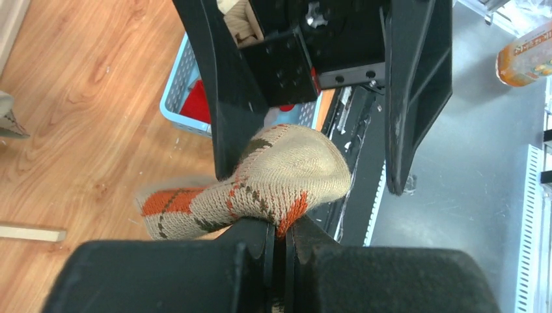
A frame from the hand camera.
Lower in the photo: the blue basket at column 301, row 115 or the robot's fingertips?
In the photo, the robot's fingertips appear lower than the blue basket at column 301, row 115.
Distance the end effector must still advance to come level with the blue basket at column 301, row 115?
Around 272 millimeters to go.
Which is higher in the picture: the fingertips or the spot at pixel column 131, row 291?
In the picture, the fingertips appear higher than the spot at pixel column 131, row 291.
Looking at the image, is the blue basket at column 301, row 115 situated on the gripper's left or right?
Easy: right.
